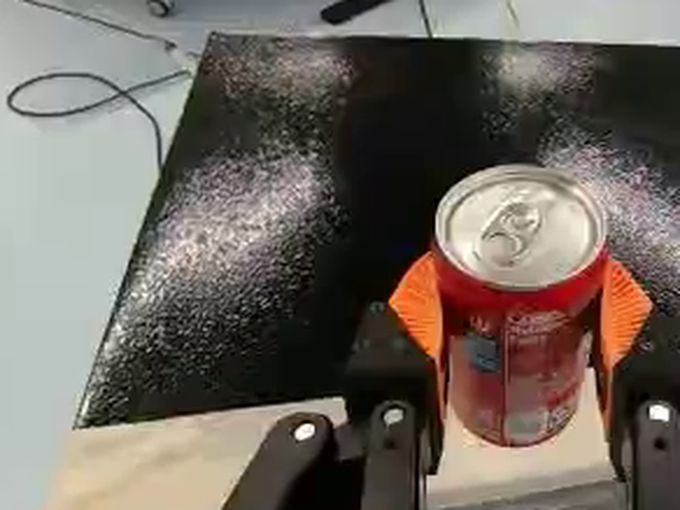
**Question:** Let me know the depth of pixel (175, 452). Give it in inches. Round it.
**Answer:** 12

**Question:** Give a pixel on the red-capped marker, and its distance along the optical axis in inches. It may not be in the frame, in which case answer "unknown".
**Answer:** unknown

